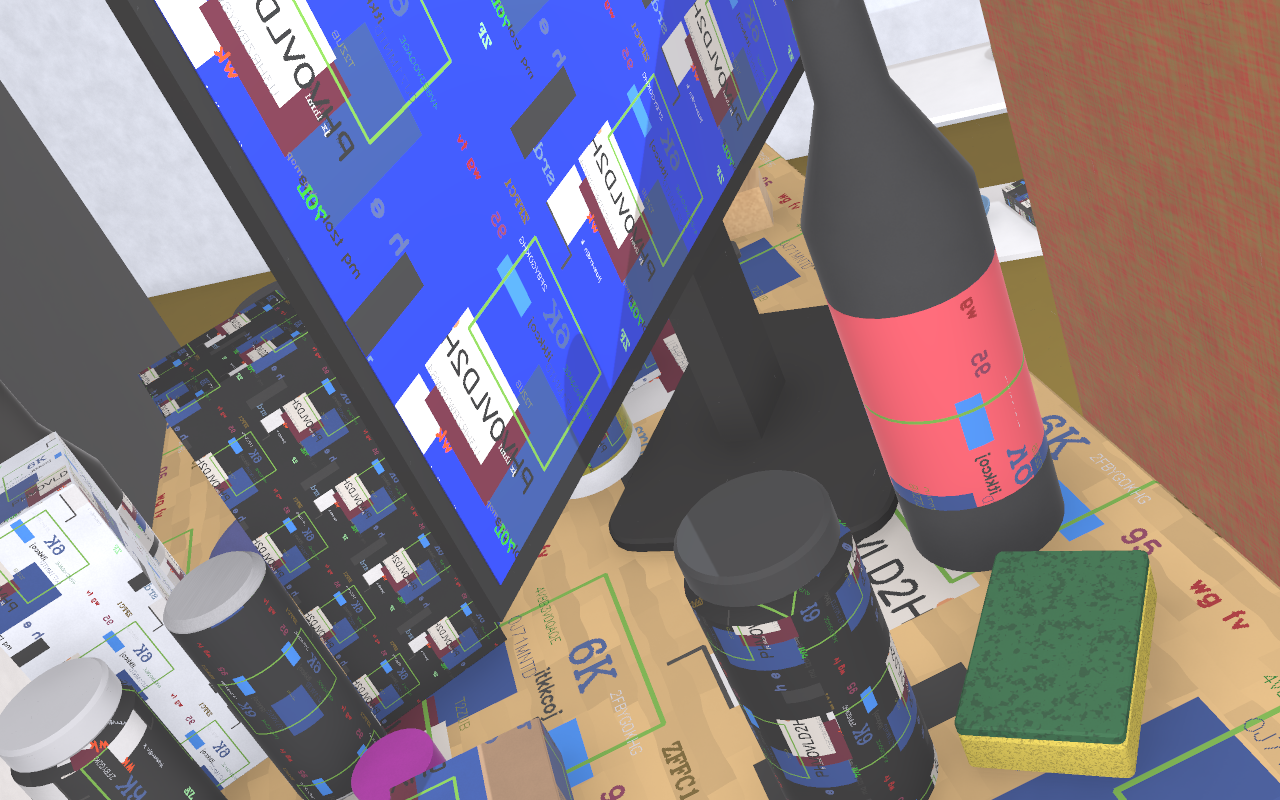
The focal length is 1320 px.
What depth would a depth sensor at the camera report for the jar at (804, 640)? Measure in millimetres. 469
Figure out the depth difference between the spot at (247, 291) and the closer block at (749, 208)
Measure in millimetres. 2990
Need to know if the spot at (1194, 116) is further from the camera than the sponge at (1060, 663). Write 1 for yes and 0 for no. 1
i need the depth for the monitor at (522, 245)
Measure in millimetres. 548
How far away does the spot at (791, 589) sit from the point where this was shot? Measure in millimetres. 460
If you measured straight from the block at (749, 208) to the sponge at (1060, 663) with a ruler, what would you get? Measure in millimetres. 531
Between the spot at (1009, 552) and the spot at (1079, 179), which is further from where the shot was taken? spot at (1079, 179)
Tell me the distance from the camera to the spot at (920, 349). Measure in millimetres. 561
